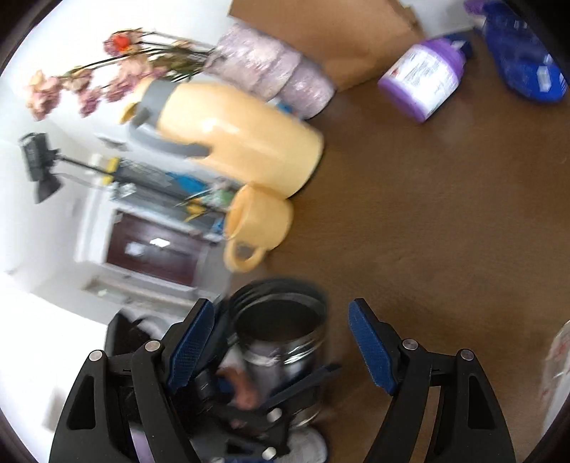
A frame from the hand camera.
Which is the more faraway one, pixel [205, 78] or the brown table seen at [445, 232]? Pixel [205, 78].
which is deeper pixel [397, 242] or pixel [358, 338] Pixel [397, 242].
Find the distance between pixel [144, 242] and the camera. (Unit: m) Around 3.005 m.
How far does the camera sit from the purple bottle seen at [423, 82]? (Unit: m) Around 0.125 m.
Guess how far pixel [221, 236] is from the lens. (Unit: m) Around 2.997 m.
